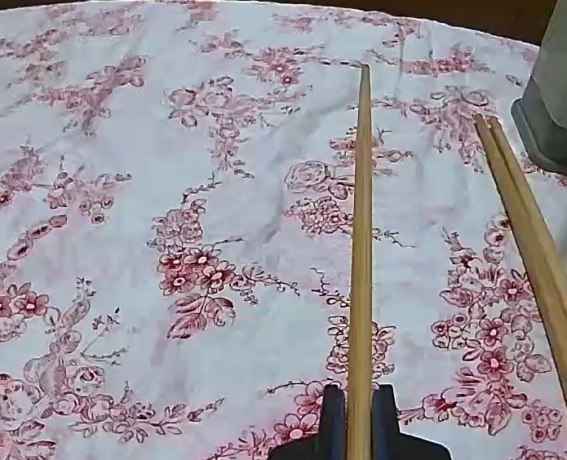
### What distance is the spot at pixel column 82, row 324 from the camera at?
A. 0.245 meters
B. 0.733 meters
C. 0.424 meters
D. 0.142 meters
D

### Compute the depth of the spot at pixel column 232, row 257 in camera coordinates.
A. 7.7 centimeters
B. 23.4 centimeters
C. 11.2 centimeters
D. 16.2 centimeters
D

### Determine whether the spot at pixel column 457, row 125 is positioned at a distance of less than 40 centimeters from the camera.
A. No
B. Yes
B

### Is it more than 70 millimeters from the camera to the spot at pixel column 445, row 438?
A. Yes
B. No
A

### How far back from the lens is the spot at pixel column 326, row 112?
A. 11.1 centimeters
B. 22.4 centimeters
B

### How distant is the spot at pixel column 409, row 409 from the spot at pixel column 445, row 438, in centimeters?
1.3 centimeters

